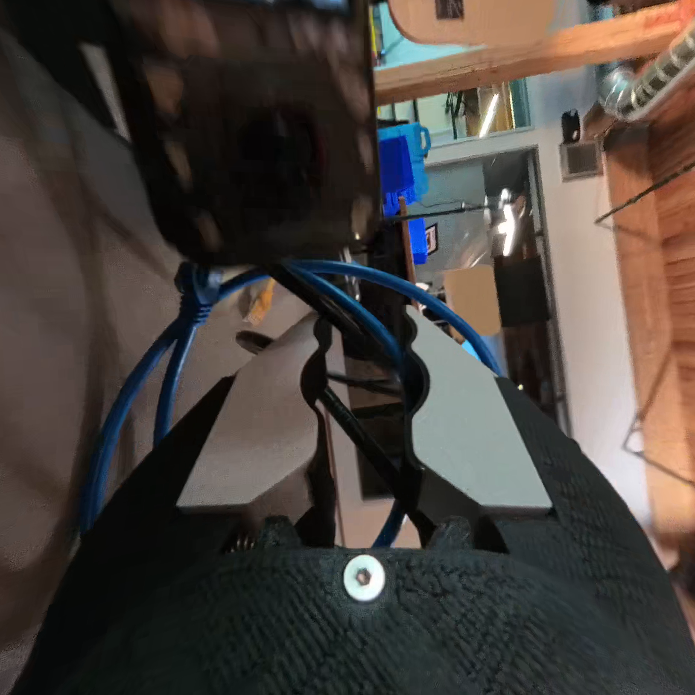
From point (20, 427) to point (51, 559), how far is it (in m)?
0.045

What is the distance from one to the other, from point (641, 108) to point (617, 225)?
4.258ft

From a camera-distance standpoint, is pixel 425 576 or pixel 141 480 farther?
pixel 141 480

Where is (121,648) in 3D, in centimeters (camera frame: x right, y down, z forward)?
(-2.8, 3.8, 4.7)

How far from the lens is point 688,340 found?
3.074 metres

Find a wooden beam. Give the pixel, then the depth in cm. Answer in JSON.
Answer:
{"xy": [512, 57], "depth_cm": 232.1}

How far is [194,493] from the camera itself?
0.068m

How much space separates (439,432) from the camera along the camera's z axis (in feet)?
0.254

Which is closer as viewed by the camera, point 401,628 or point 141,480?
point 401,628

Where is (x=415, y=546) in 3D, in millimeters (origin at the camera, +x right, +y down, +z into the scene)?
(806, 2259, 3929)

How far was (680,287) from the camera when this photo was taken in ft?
10.136

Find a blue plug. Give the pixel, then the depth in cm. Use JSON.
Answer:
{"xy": [197, 288], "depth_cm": 13.5}

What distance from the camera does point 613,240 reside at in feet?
11.165

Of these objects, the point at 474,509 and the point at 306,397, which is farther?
the point at 306,397

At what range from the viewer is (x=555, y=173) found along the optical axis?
136.92 inches

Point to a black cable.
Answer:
(352, 423)

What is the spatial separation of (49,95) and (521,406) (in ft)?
0.651

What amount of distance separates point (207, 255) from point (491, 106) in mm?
4939

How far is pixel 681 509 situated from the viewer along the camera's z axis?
3323 millimetres

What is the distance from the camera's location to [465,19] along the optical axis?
43.7 centimetres

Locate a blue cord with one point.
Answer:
(383,328)
